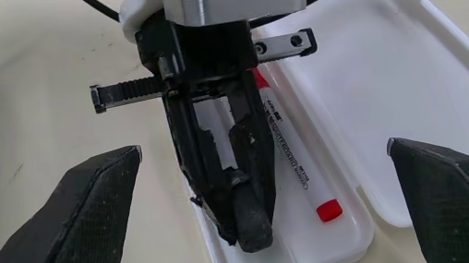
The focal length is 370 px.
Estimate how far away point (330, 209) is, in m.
0.19
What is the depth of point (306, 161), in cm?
20.9
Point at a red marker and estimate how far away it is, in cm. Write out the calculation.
Location: (318, 194)
Edges: (281, 151), (300, 140)
Apparent size = √((300 - 281)² + (151 - 140)²) = 22 px
Actual size ≈ 1.3 cm
Depth = focal length · actual size / apparent size = 370 · 1.3 / 22 = 21.9 cm
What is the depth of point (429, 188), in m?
0.08
